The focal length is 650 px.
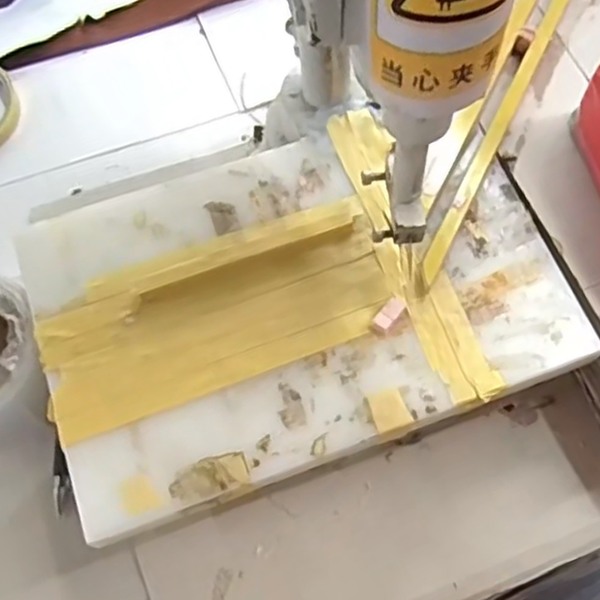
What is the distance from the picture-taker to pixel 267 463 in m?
0.343

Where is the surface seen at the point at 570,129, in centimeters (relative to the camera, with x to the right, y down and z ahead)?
(17.4, -10.9, 42.3)

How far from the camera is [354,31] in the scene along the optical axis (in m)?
0.244

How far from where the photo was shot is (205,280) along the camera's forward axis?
1.272 feet

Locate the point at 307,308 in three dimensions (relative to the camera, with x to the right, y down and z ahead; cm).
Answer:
(0.5, 0.5, 37.7)

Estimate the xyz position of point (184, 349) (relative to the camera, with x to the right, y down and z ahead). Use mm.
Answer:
(-65, 29, 374)

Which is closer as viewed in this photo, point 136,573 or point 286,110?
point 136,573

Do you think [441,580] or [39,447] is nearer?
[441,580]

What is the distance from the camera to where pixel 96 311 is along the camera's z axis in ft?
1.263

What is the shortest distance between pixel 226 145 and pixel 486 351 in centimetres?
26.3

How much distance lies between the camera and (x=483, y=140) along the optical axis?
42.3 cm

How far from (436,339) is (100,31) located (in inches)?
14.83

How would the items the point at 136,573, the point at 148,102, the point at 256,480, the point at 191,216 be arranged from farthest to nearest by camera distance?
the point at 148,102
the point at 191,216
the point at 136,573
the point at 256,480

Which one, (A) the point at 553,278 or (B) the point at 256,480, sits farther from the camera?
(A) the point at 553,278

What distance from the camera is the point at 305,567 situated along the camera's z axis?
37.5cm

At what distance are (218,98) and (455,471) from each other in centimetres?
33.4

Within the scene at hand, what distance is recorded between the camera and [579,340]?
1.174 feet

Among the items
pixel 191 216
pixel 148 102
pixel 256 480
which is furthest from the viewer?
pixel 148 102

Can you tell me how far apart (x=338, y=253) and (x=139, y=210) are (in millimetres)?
126

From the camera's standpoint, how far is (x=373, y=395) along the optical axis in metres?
0.356

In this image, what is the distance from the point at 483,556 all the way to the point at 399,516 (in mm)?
56

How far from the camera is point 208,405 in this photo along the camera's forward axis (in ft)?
1.183

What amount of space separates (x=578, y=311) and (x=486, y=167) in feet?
0.355
